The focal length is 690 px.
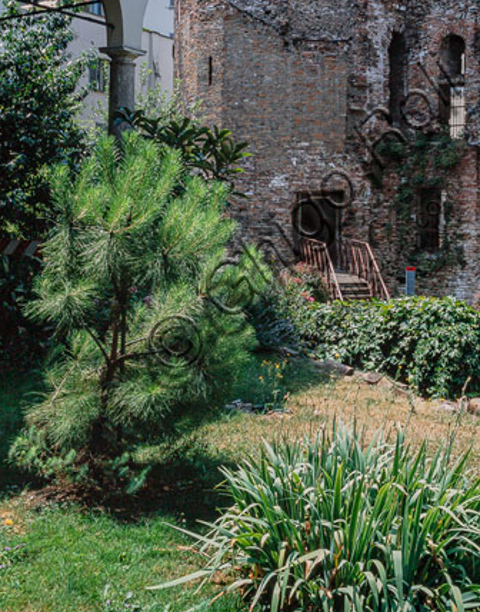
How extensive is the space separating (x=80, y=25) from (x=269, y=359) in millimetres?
17649

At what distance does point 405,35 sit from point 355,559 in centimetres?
1690

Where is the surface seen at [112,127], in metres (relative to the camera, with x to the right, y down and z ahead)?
(-1.49, -2.09, 8.00)

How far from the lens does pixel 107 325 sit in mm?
5015

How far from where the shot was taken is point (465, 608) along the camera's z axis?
3599 millimetres

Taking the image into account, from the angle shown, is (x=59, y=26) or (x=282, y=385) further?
(x=59, y=26)

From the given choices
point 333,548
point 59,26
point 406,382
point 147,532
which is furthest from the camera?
point 59,26

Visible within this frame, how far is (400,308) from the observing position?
9.84 meters

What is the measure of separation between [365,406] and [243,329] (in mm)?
3188

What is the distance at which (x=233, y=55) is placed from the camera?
670 inches

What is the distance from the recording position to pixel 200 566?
14.2ft

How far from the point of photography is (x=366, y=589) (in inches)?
147

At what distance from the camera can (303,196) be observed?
17279mm

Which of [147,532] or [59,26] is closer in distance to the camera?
[147,532]

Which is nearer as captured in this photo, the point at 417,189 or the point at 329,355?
the point at 329,355

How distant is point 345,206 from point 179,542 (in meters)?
14.0

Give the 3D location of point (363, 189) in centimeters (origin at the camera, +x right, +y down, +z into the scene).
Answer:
(326, -307, 1764)

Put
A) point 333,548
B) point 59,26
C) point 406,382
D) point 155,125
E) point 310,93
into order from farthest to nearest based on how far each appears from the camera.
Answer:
1. point 310,93
2. point 59,26
3. point 406,382
4. point 155,125
5. point 333,548

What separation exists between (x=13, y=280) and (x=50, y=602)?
4558mm

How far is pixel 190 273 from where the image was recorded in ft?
15.8

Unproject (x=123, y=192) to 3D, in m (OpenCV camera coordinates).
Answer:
(-0.75, -0.74, 4.48)

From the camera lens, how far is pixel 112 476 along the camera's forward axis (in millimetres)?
5120

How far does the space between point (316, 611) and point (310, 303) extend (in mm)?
8532
